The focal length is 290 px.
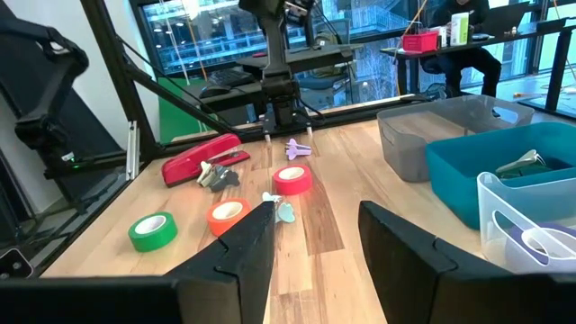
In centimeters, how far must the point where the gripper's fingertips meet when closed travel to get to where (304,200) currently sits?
34.8

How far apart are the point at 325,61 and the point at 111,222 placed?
104.1cm

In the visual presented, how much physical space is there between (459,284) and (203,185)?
1.782 ft

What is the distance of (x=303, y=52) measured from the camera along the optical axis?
53.32 inches

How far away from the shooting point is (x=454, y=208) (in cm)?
35.9

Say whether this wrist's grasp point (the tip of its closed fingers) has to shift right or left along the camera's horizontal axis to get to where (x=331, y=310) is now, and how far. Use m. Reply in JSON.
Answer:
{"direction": "right", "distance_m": 0.025}

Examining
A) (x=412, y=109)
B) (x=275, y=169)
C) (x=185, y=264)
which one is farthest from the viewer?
(x=275, y=169)

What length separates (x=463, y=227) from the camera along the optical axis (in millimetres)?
339

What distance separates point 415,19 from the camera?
2.475m

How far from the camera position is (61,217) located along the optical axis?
2702 millimetres

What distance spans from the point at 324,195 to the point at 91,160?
69.7cm

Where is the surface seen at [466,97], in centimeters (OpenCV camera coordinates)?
(31.4, -11.8, 52.3)

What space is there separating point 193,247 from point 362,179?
0.281 m

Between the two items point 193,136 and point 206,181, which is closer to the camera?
point 206,181

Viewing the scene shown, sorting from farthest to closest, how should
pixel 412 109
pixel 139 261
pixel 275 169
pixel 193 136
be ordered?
pixel 193 136 → pixel 275 169 → pixel 412 109 → pixel 139 261

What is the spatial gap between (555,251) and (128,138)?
2.613ft

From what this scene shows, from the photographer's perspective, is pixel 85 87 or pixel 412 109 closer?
pixel 412 109

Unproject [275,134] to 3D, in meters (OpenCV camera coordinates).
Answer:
(-0.046, -0.072, 0.754)

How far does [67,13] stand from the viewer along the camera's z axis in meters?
2.949

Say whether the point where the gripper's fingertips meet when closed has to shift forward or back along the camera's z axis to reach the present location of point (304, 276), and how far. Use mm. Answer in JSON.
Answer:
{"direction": "forward", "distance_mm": 202}

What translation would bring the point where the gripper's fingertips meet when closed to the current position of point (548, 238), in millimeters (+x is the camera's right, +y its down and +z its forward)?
(182, 39, 107)

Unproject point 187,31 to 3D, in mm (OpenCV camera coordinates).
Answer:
(-1273, -1565, 3451)

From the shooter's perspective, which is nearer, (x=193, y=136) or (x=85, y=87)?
(x=193, y=136)

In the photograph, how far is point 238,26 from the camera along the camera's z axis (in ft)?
11.365

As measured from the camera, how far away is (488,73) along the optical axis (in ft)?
8.669

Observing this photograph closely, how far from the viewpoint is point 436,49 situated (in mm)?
2247

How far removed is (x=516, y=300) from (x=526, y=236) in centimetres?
25.7
